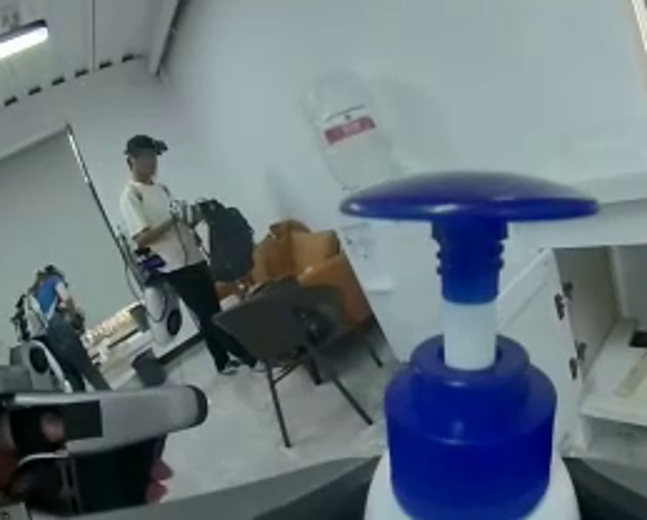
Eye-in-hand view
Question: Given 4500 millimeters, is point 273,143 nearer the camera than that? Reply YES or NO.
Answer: YES

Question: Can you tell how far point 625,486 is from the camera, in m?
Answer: 0.058 meters

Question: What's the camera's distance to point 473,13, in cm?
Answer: 107.6 centimeters

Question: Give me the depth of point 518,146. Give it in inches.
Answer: 45.1 inches

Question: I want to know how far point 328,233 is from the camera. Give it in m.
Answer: 2.347 meters

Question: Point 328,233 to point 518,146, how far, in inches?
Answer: 54.0 inches

